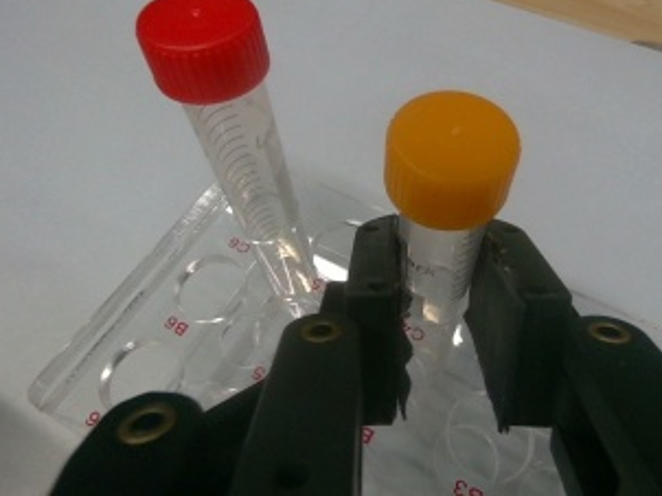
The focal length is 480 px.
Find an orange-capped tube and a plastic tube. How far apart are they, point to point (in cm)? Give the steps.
Orange-capped tube: pixel (452, 134), depth ≈ 6.0 cm
Plastic tube: pixel (198, 27), depth ≈ 7.8 cm
Offset in the image plane ≈ 4.5 cm
Depth offset = 7.8 - 6.0 = 1.8 cm
Total distance = √(offset in the image plane² + depth offset²) = √(4.5² + 1.8²) = 4.8 cm
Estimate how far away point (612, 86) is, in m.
0.254
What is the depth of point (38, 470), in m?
0.158
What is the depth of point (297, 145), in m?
0.234
